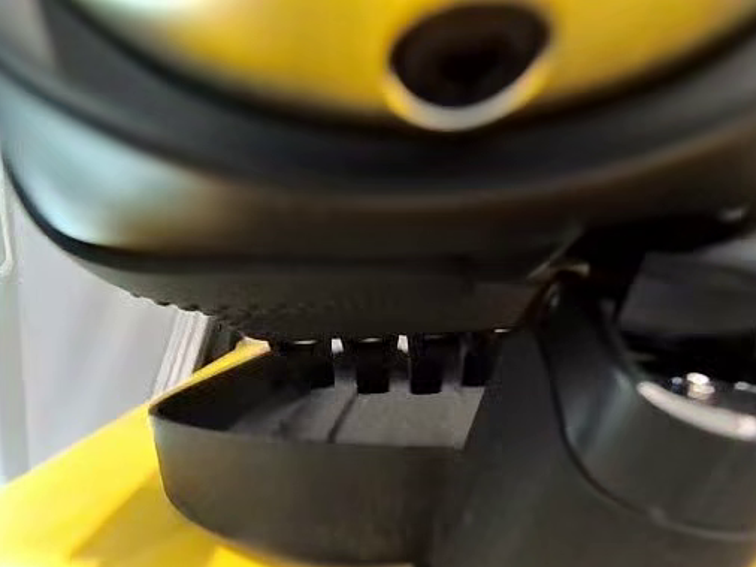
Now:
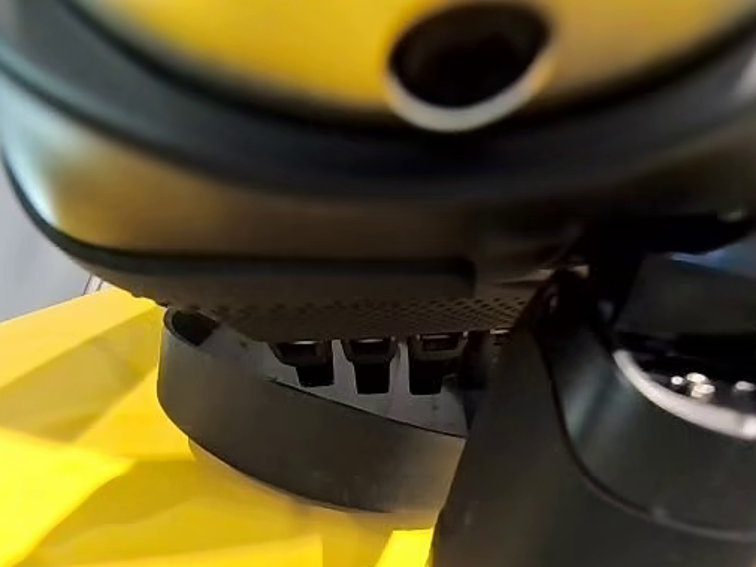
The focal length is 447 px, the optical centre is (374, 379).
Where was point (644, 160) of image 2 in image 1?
on the gripper
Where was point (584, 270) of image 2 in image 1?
on the gripper
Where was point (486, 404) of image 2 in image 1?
on the gripper
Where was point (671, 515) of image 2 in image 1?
on the gripper
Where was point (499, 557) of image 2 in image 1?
on the gripper
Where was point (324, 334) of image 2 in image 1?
on the gripper
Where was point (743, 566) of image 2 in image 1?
on the gripper
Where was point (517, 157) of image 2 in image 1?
on the gripper
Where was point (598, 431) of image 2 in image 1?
on the gripper
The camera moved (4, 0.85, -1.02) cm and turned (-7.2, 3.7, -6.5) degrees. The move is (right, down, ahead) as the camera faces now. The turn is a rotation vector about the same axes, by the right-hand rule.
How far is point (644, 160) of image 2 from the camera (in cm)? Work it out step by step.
Match in image 1: it moves with the camera, so can't triangulate
Depth by eye ~ 4.5 cm
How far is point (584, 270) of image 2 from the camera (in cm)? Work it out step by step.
Match in image 1: it moves with the camera, so can't triangulate
Depth by eye ~ 5.9 cm
